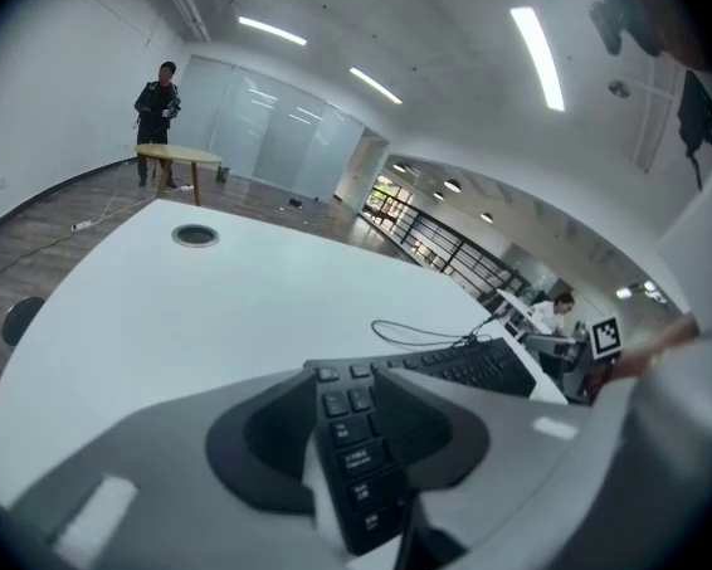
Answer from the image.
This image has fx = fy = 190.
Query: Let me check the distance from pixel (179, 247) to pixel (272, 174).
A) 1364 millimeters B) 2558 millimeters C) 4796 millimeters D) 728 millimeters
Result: C
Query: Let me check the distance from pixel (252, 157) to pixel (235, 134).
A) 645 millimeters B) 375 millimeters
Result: A
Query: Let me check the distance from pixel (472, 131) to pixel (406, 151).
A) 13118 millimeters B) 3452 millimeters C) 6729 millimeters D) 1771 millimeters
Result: D
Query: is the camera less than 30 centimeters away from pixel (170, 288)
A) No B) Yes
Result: B
